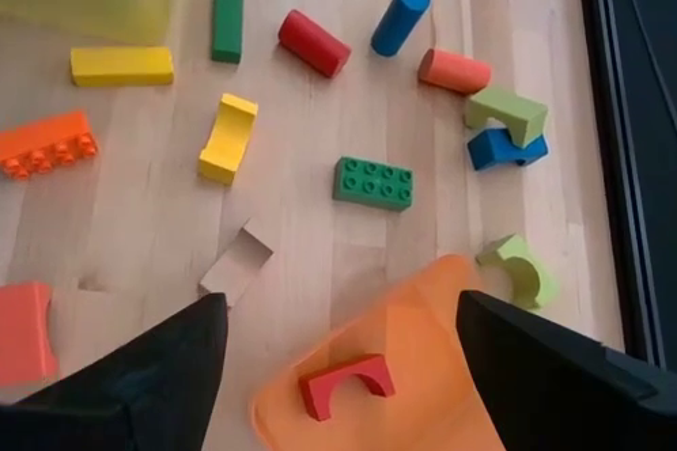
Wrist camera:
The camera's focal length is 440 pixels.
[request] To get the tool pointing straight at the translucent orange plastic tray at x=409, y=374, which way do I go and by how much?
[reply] 7.8 cm to the right, 16.9 cm down
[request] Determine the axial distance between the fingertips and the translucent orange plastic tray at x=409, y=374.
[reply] ~20.1 cm
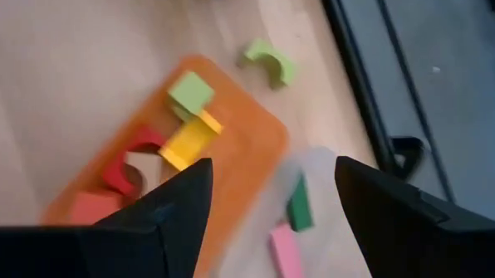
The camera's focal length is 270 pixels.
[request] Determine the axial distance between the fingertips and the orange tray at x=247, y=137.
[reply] ~20.0 cm
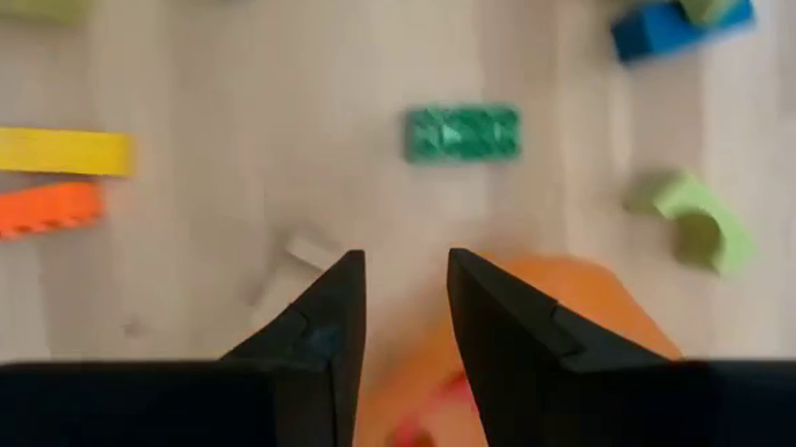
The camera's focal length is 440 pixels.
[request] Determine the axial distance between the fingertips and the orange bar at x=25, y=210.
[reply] ~12.5 cm
